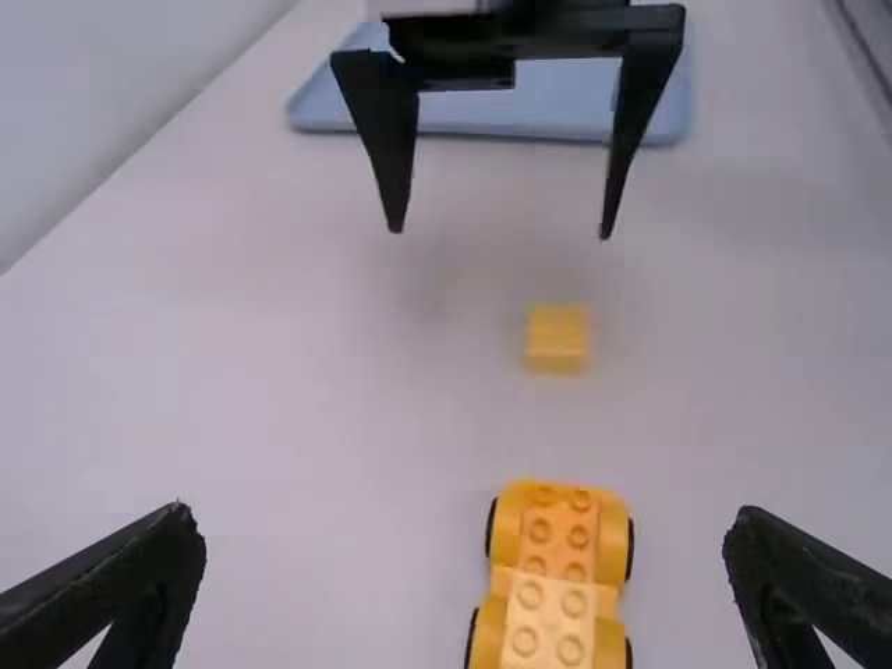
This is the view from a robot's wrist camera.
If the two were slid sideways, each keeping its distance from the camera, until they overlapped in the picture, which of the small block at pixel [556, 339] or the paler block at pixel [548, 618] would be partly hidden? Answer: The small block
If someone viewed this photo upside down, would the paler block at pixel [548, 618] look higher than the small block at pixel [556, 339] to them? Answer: Yes
